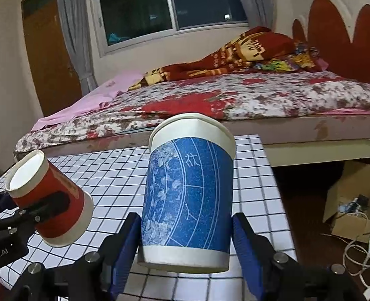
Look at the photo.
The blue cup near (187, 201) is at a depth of 9.8 centimeters.
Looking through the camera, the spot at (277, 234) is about 27.5 centimeters away.
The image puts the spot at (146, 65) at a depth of 202.5 centimeters.
